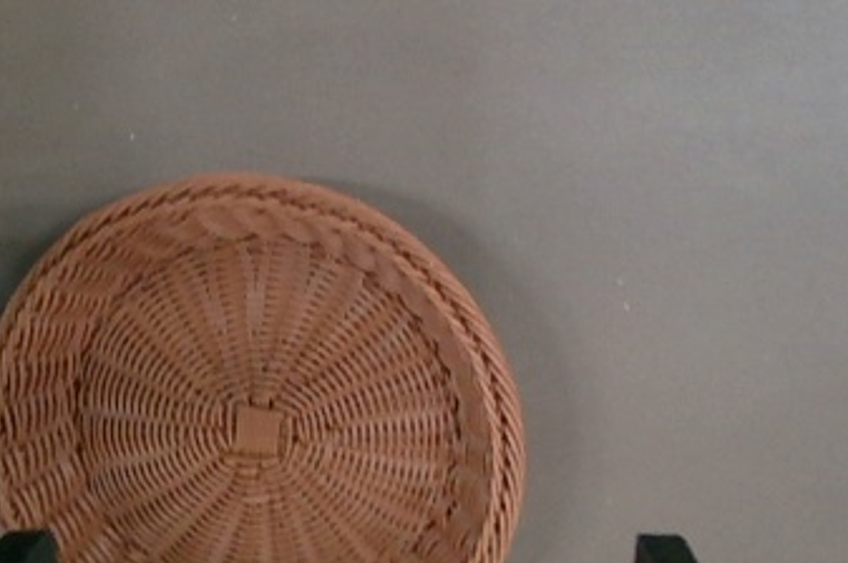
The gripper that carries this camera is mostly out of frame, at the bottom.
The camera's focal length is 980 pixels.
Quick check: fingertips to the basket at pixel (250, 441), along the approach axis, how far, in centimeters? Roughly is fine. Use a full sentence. Projected onto the approach axis, the distance from the fingertips to the basket at pixel (250, 441) comes to 37 centimeters.
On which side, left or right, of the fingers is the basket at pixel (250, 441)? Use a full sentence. With the gripper as reference, the basket at pixel (250, 441) sits to the left.
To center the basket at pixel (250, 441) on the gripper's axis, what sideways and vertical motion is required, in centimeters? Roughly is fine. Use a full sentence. The in-plane displacement from the gripper axis to the basket at pixel (250, 441) amounts to 9 centimeters to the left and 13 centimeters down.
